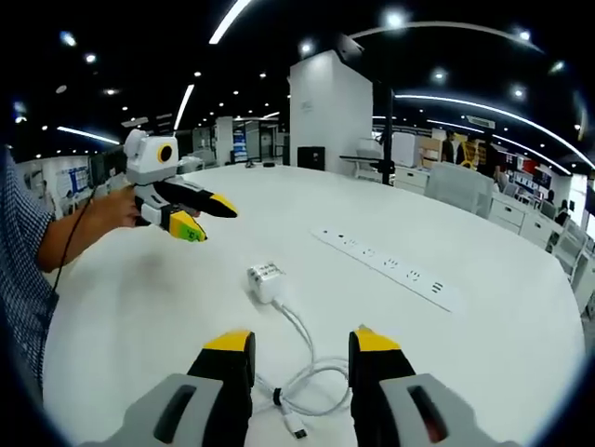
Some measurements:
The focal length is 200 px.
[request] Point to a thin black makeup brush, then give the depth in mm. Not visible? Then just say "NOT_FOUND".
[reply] NOT_FOUND
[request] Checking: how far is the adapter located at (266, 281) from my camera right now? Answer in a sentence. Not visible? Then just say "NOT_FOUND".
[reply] The scene depth at the adapter located at (266, 281) is 205 mm.
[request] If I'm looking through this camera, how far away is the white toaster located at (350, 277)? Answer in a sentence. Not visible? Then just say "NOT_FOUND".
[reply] NOT_FOUND
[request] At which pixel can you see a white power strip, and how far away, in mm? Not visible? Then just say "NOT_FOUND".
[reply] (389, 270), 271 mm
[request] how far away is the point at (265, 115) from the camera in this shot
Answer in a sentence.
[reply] In this image, the depth of the point at (265, 115) is roughly 5381 mm.
